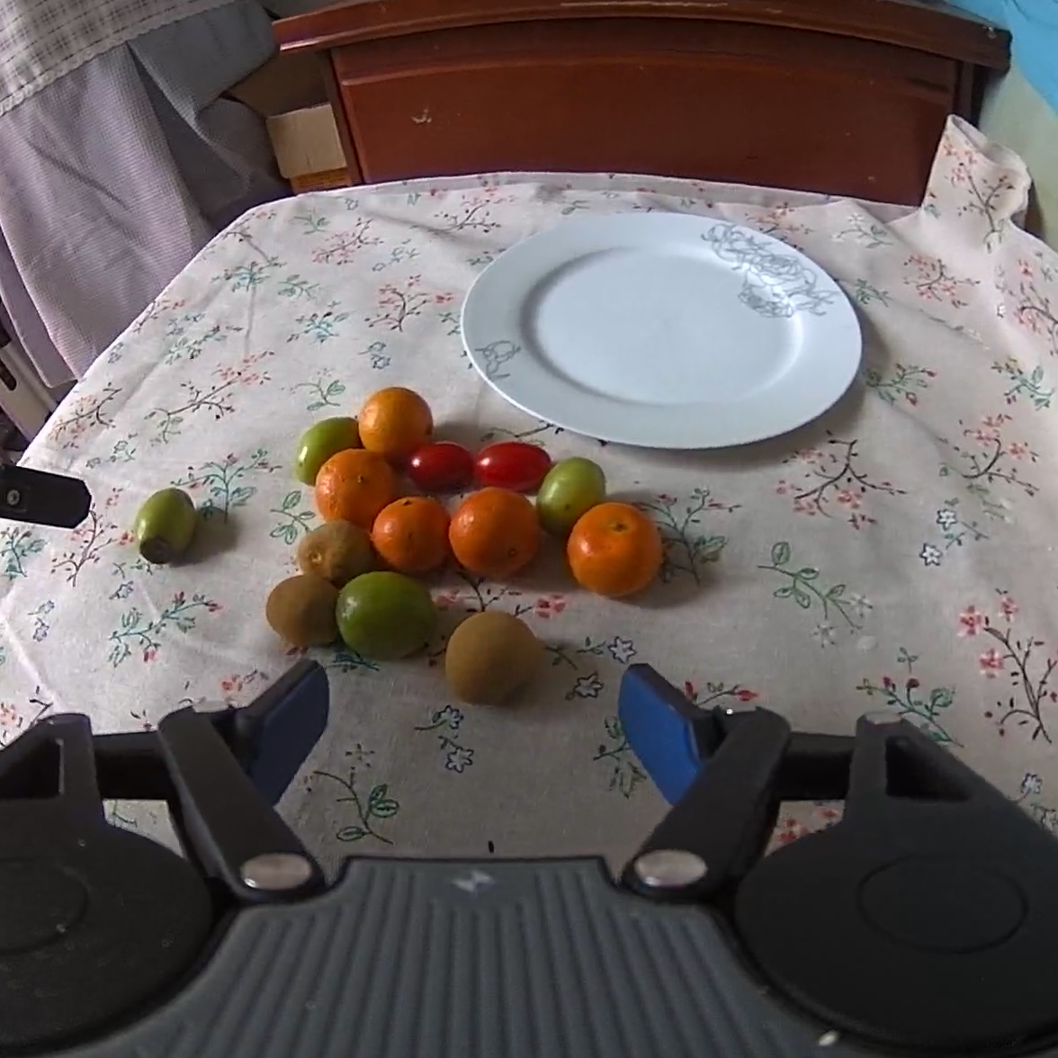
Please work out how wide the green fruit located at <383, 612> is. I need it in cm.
3.2 cm.
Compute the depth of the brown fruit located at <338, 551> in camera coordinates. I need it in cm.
23.9 cm.
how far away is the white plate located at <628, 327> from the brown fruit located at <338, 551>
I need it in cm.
18.9 cm.
